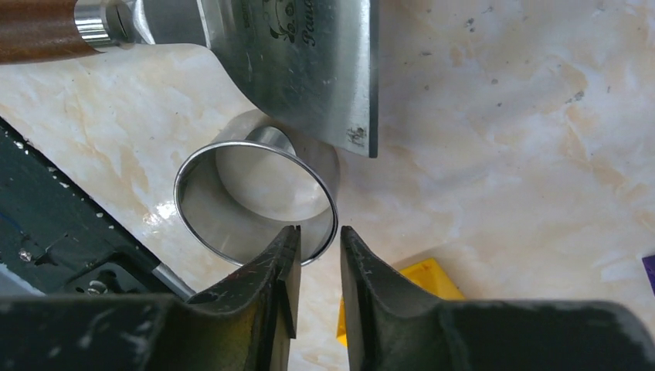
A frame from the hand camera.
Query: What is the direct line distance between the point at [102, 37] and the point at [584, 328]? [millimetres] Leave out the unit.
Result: 161
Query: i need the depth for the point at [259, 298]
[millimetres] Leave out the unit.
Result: 72
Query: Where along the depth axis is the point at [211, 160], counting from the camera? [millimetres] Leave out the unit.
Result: 165
